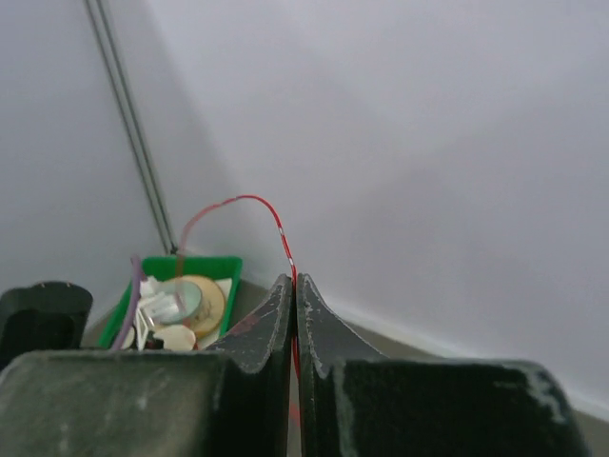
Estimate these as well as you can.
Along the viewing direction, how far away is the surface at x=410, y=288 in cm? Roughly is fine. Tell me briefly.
The surface at x=410, y=288 sits about 73 cm away.
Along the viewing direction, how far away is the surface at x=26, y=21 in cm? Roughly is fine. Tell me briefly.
The surface at x=26, y=21 sits about 62 cm away.
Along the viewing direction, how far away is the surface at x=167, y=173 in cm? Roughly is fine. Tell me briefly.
The surface at x=167, y=173 sits about 91 cm away.
